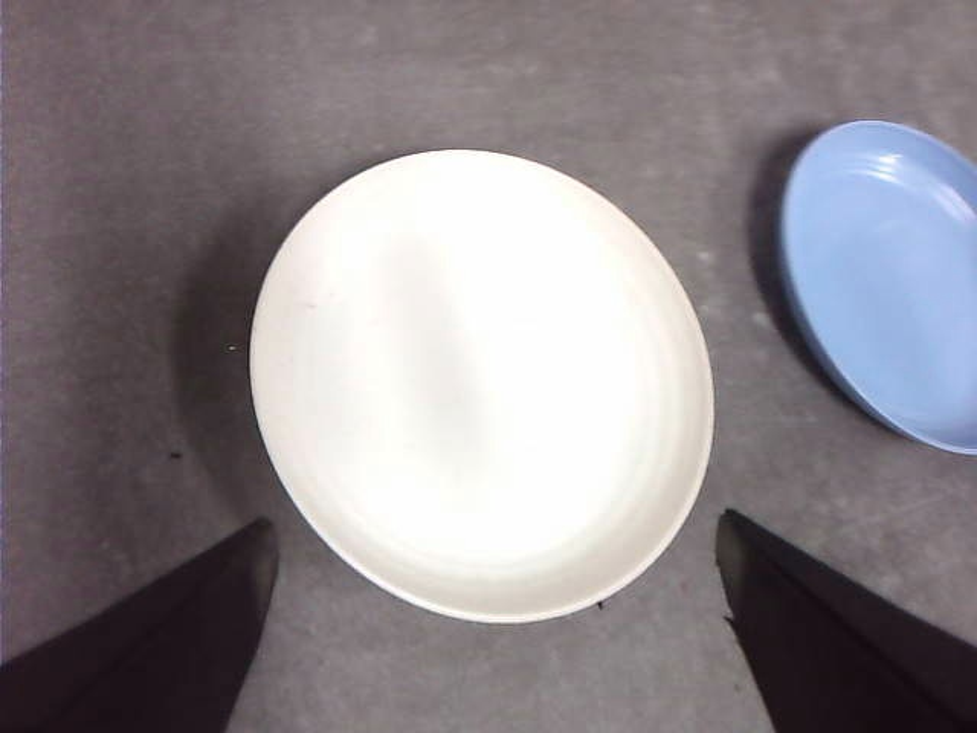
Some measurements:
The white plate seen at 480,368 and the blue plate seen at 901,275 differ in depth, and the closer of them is the white plate.
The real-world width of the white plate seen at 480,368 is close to 202 millimeters.
